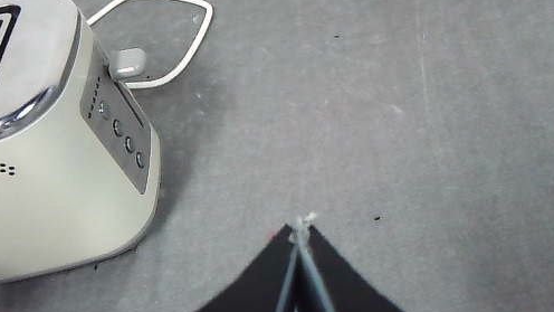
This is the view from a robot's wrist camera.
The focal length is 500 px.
**From the wrist camera, does the toaster at (31, 161) show up left or right of the gripper? Reply in plain English.**
My answer: left.

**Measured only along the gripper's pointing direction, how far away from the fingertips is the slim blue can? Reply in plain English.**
I can't tell, because I don't see any slim blue can.

